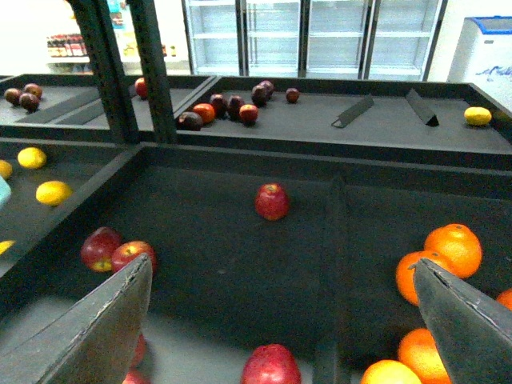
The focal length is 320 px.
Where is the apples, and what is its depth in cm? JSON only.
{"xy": [272, 201], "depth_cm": 73.1}
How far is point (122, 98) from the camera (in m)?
0.948
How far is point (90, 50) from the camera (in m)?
0.841
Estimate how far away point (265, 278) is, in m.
0.618
